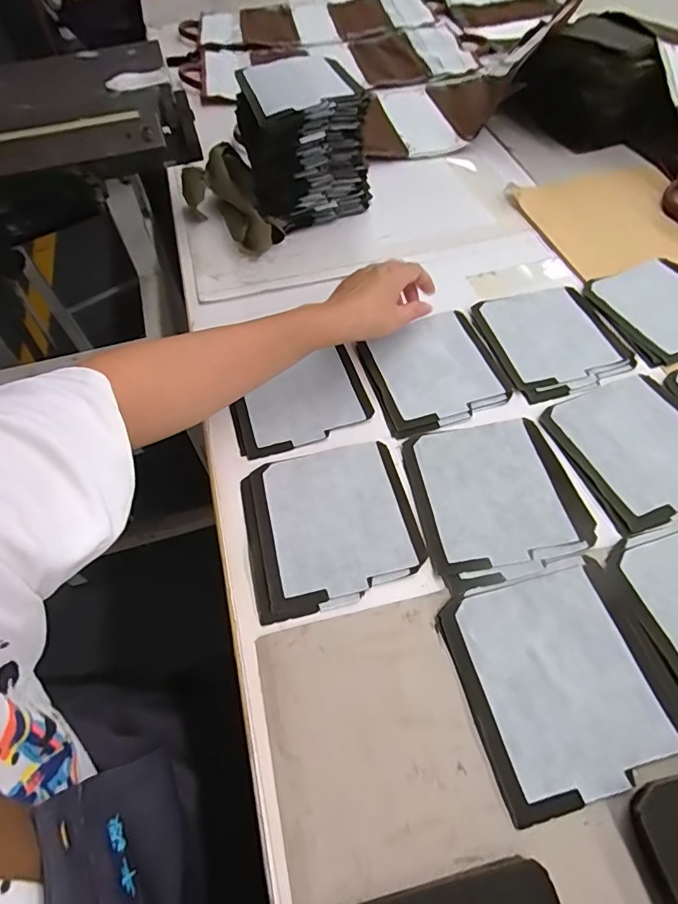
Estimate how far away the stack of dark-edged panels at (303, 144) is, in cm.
63.4
